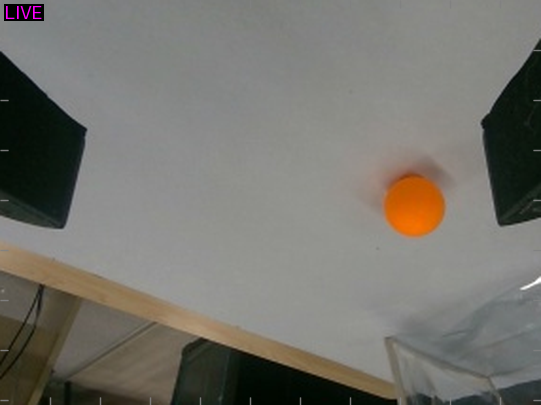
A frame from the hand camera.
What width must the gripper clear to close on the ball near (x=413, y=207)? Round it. 4 centimeters
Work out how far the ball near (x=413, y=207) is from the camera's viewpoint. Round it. 26 centimeters
